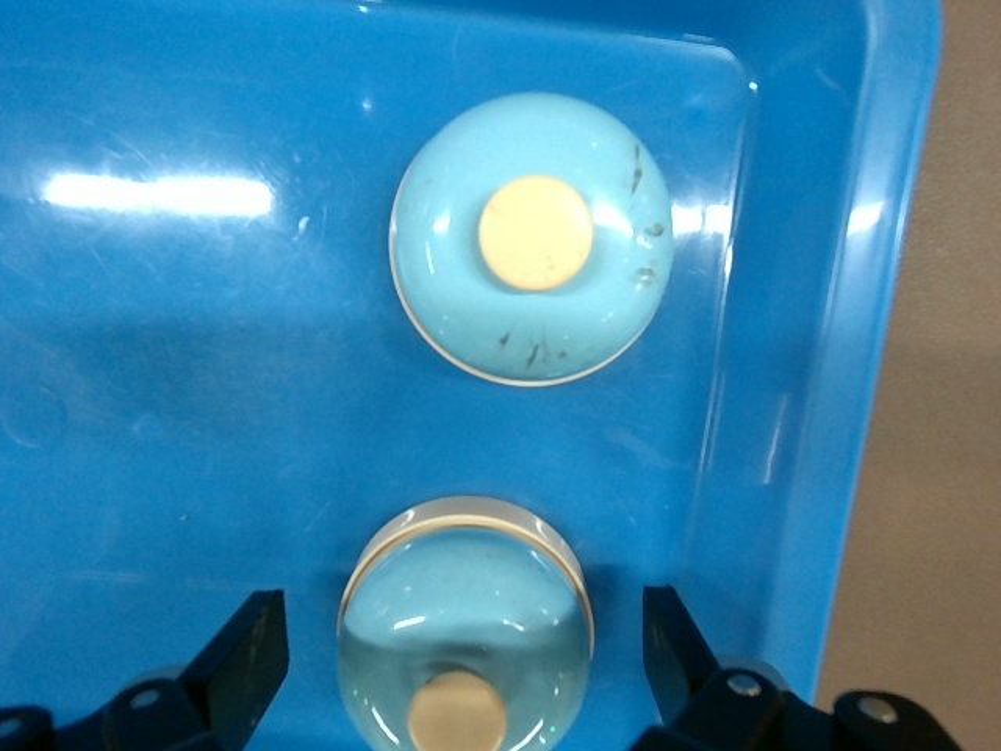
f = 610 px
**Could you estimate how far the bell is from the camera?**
The bell sits about 10.4cm away.

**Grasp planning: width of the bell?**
5.5cm, roughly.

